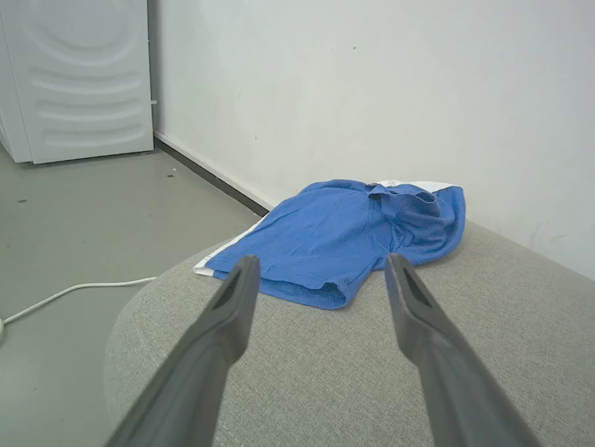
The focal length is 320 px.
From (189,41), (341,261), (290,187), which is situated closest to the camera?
(341,261)

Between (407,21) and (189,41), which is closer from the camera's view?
(407,21)

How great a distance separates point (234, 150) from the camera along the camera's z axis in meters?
1.21

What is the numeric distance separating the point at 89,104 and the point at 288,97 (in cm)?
79.9

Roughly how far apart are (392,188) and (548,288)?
0.727 feet

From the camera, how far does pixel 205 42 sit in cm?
114.1

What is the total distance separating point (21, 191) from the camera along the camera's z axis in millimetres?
1185

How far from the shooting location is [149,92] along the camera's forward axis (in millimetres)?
1350

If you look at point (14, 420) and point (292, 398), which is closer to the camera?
point (292, 398)

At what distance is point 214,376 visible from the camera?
73 millimetres

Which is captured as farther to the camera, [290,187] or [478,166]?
[290,187]

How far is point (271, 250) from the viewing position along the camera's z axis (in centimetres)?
38.1

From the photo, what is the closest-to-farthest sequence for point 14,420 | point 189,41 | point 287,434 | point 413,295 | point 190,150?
point 413,295, point 287,434, point 14,420, point 189,41, point 190,150

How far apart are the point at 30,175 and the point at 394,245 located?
1.45 metres

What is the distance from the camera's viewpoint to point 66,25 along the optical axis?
108.2 centimetres

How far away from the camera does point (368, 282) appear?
0.33 m

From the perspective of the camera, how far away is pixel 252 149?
113.3 cm

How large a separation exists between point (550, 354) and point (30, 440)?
749 millimetres

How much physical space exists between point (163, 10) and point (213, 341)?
154.4 cm

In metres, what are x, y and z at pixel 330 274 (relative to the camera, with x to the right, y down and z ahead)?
(0.034, 0.051, 0.327)

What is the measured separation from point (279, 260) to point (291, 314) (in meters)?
0.07

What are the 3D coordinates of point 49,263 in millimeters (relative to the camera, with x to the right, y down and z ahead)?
(-644, 103, 901)

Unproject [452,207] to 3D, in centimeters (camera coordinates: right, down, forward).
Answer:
(20.6, -2.1, 40.9)
